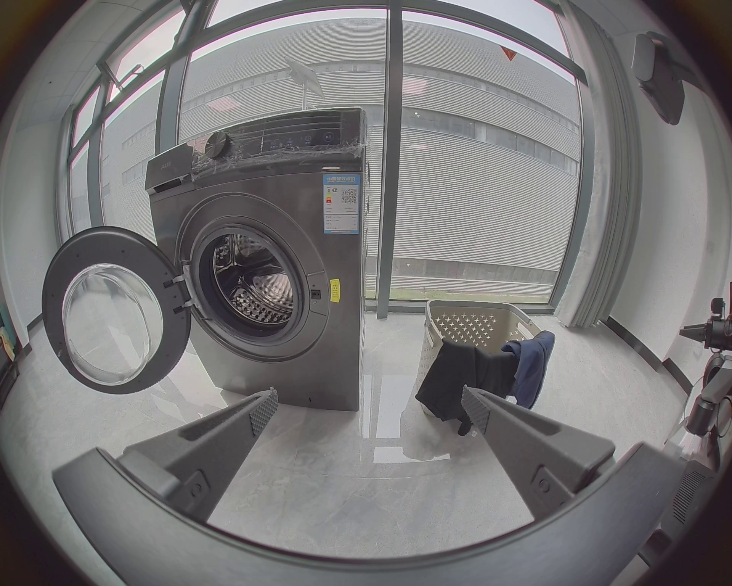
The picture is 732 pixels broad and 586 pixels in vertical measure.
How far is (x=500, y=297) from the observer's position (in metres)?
1.321

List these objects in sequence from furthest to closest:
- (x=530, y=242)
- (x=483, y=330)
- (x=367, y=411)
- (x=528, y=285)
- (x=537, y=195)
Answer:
(x=528, y=285) > (x=530, y=242) > (x=537, y=195) > (x=483, y=330) > (x=367, y=411)

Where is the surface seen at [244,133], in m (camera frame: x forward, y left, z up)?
(0.280, 0.234, 0.308)

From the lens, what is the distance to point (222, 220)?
14.37 inches

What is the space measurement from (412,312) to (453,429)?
78.3 centimetres

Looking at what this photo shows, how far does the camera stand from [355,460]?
0.484 metres

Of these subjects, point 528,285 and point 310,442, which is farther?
point 528,285

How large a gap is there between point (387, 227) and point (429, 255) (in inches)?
14.80

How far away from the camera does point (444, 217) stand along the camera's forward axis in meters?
1.088

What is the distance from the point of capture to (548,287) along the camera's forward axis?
1.279m

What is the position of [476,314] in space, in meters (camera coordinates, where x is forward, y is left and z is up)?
(0.690, -0.421, -0.081)

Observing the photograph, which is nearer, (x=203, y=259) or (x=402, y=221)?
(x=203, y=259)

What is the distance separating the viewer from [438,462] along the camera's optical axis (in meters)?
0.467

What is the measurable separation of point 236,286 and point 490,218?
1398mm

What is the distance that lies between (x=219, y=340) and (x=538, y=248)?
189.0cm

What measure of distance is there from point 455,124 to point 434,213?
545 millimetres

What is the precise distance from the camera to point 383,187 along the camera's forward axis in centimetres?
88.9

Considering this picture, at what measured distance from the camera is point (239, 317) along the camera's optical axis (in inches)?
21.57

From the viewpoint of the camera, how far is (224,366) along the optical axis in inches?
22.47

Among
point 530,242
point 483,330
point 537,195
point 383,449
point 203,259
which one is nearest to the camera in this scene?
point 203,259

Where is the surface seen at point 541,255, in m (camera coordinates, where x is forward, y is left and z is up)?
(1.164, -1.308, 0.283)

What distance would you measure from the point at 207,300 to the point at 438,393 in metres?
0.697

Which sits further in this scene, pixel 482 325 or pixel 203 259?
pixel 482 325
